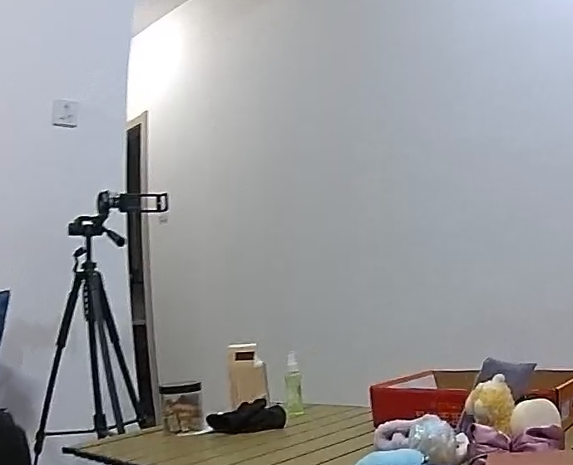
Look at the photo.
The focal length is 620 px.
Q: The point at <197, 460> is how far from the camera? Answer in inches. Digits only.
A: 34.9
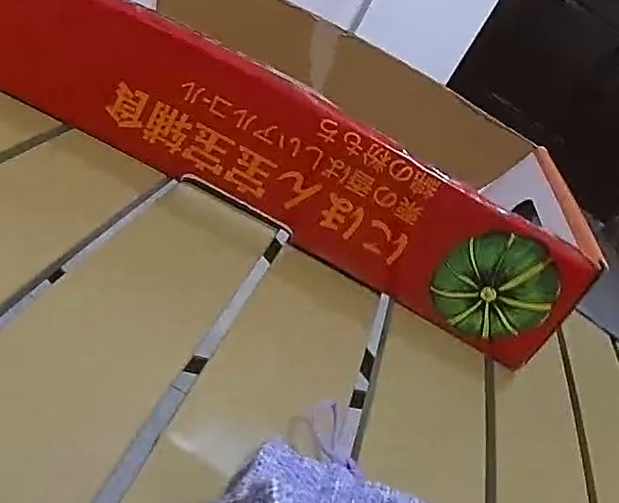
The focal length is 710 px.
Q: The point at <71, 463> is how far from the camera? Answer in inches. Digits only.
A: 6.7
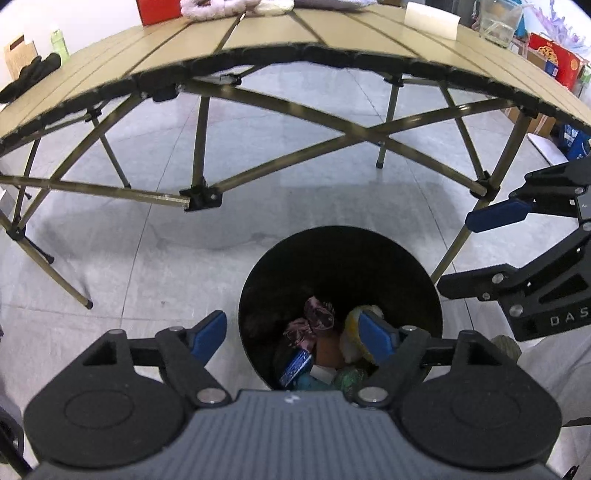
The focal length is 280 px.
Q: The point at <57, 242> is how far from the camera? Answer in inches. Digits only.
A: 26.5
